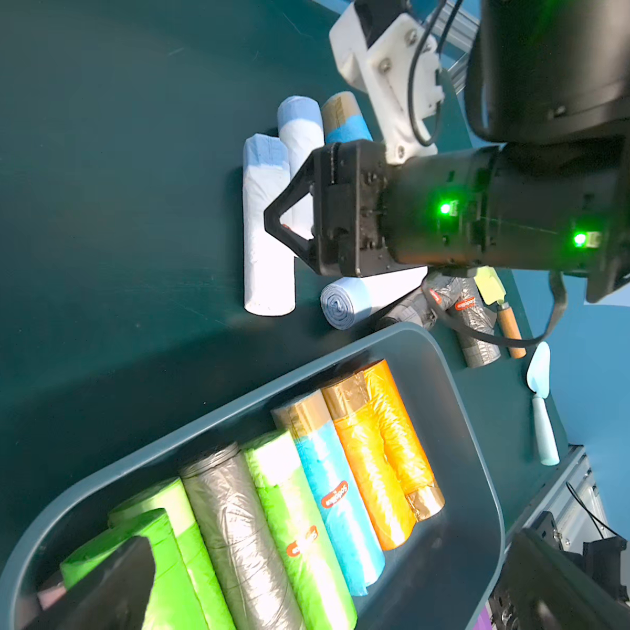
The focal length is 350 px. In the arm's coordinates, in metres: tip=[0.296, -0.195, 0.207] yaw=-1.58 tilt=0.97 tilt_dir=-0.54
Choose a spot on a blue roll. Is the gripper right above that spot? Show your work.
Blue roll: at (303, 416)
Spot straight below the gripper: (174, 499)
Gap right in the picture: about 0.088 m
Gap up in the picture: about 0.051 m
Picture right, in the arm's axes = (cos(yaw), sin(yaw)) = (cos(-1.58), sin(-1.58)) = (-0.009, -1.000)
Picture up, in the arm's axes = (-sin(yaw), cos(yaw)) = (1.000, -0.009)
Move = gap right * picture right + gap up * picture up = 0.088 * (-0.009, -1.000) + 0.051 * (1.000, -0.009) = (0.050, -0.088) m
Target = tip + move = (0.296, -0.195) + (0.050, -0.088) = (0.346, -0.283) m
Distance to move = sqrt(0.050^2 + (-0.088)^2) = 0.101 m
Lined up (within 0.02 m)? 0.101 >= 0.02, so no
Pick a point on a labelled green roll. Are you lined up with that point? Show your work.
Labelled green roll: at (167, 495)
Spot straight below the gripper: (174, 499)
Gap right in the picture: about -0.004 m
Gap up in the picture: about 0.003 m
Picture right, in the arm's axes = (cos(yaw), sin(yaw)) = (cos(-1.58), sin(-1.58)) = (-0.009, -1.000)
Picture up, in the arm's axes = (-sin(yaw), cos(yaw)) = (1.000, -0.009)
Move = gap right * picture right + gap up * picture up = -0.004 * (-0.009, -1.000) + 0.003 * (1.000, -0.009) = (0.003, 0.004) m
Target = tip + move = (0.296, -0.195) + (0.003, 0.004) = (0.299, -0.191) m
Distance to move = sqrt(0.003^2 + 0.004^2) = 0.005 m
Lined up (within 0.02 m)? 0.005 < 0.02, so yes
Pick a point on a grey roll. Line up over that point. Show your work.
Grey roll: at (226, 506)
Spot straight below the gripper: (174, 499)
Gap right in the picture: about 0.030 m
Gap up in the picture: about -0.005 m
Picture right, in the arm's axes = (cos(yaw), sin(yaw)) = (cos(-1.58), sin(-1.58)) = (-0.009, -1.000)
Picture up, in the arm's axes = (-sin(yaw), cos(yaw)) = (1.000, -0.009)
Move = gap right * picture right + gap up * picture up = 0.030 * (-0.009, -1.000) + (-0.005) * (1.000, -0.009) = (-0.005, -0.030) m
Target = tip + move = (0.296, -0.195) + (-0.005, -0.030) = (0.291, -0.225) m
Distance to move = sqrt((-0.005)^2 + (-0.030)^2) = 0.030 m
Lined up before moving (within 0.02 m)? 0.030 >= 0.02, so no
